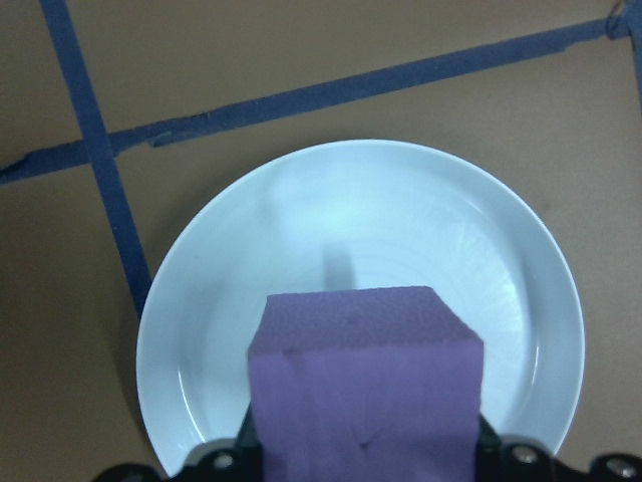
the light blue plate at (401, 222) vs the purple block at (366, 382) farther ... the light blue plate
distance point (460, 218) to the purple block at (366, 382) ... 12.1 cm
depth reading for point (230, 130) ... 20.9 cm
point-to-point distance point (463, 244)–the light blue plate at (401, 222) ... 3.2 cm
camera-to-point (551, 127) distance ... 22.2 cm
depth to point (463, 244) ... 21.8 cm
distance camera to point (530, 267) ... 21.6 cm
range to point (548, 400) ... 22.1 cm
